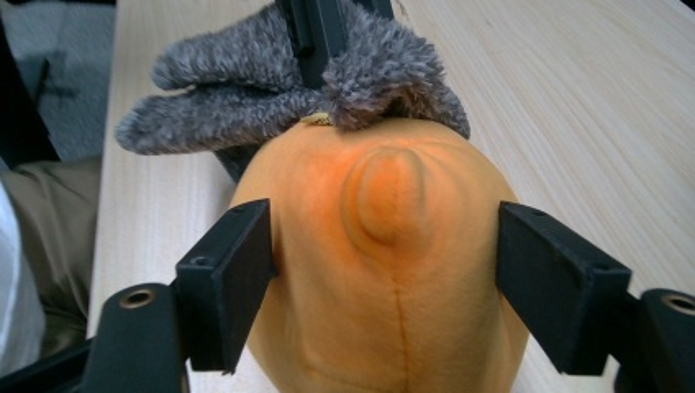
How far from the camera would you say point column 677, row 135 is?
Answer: 29.1 cm
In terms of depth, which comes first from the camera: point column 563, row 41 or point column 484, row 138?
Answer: point column 484, row 138
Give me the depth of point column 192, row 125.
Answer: 13.4 cm
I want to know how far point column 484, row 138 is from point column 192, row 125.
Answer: 21.4 cm
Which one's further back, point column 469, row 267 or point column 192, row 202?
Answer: point column 192, row 202
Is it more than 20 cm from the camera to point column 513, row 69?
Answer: yes
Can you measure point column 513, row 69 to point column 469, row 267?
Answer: 29.5 cm
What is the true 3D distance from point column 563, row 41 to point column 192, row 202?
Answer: 37.1 cm
